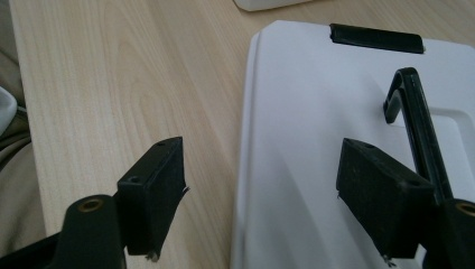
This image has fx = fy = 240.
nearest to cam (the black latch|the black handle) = The black handle.
